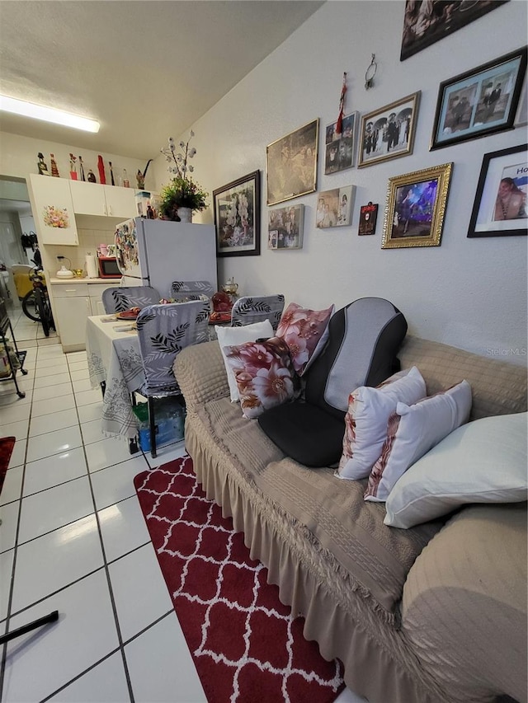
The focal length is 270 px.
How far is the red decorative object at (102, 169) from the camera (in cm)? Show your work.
Opposite edges: (99, 155), (103, 184)
Real size ≈ 40.1 cm
Size in pixels = √((103 − 99)² + (184 − 155)²) = 29 px
Depth = focal length × real size / size in pixels = 270 × 40.1 / 29 = 373.3 cm
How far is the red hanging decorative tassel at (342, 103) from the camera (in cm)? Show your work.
Opposite edges: (346, 72), (338, 134)
Real size ≈ 35.9 cm
Size in pixels = √((346 − 338)² + (134 − 72)²) = 63 px
Depth = focal length × real size / size in pixels = 270 × 35.9 / 63 = 153.9 cm
